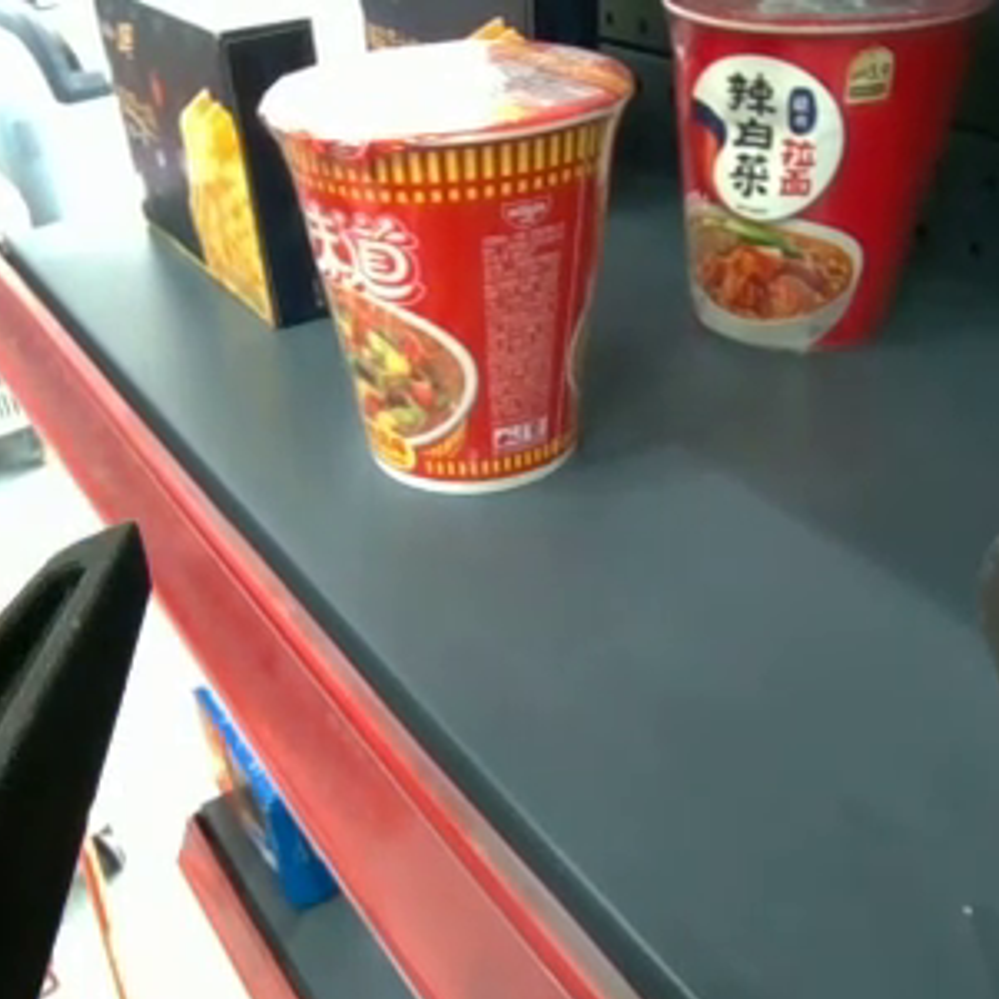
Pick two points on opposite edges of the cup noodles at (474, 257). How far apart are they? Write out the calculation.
Actual span ~ 7.0 cm
Opposite edges: (330, 304), (605, 216)
Apparent span = sqrt((605 - 330)**2 + (304 - 216)**2) = 289 px
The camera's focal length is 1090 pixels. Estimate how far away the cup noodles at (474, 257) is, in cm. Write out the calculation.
Depth = focal length * actual span / apparent span = 1090 * 7.0 / 289 = 26.4 cm
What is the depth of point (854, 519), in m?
0.28
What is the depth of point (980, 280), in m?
0.39
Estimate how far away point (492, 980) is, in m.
0.21
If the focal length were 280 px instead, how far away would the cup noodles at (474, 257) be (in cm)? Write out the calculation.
Depth = focal length * actual span / apparent span = 280 * 7.0 / 289 = 6.8 cm
